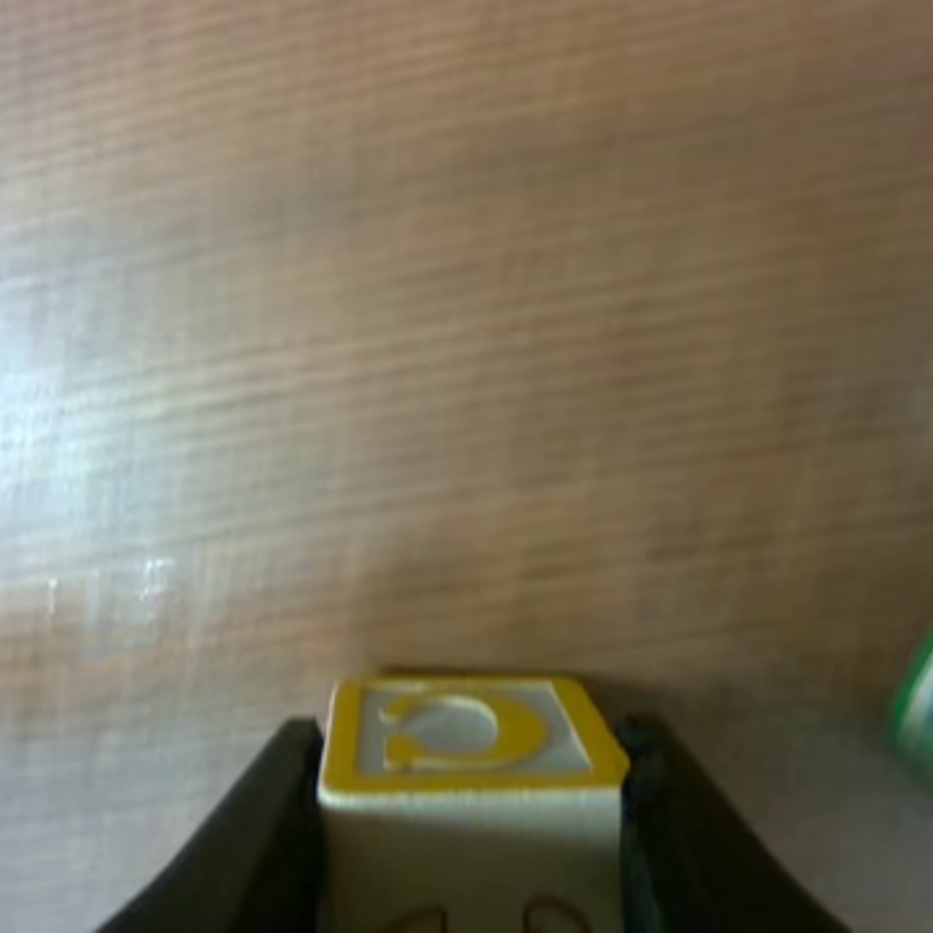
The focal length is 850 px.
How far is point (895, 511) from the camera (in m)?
0.10
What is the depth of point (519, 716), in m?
0.09
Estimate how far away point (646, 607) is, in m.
0.11
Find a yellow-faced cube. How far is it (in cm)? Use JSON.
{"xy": [470, 786], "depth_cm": 7.7}
